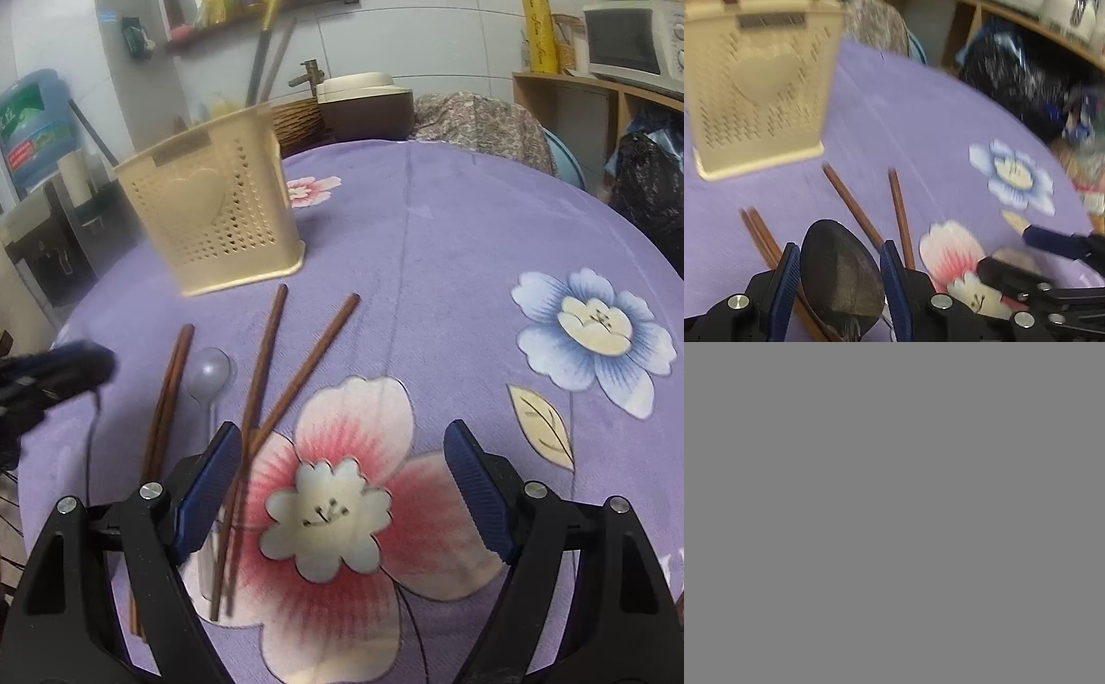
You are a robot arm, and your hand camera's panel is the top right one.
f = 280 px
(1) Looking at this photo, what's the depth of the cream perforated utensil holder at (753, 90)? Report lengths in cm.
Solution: Approximately 19.7 cm
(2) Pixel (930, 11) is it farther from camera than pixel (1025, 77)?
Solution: Yes
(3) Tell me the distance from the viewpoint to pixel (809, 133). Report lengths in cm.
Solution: Approximately 26.8 cm
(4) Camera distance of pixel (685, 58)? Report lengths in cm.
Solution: Approximately 14.3 cm
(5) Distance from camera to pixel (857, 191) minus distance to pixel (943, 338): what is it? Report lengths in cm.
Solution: Approximately 20.1 cm
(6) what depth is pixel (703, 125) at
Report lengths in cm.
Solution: Approximately 18.7 cm
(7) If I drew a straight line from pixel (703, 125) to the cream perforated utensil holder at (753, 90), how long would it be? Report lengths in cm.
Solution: Approximately 5.1 cm
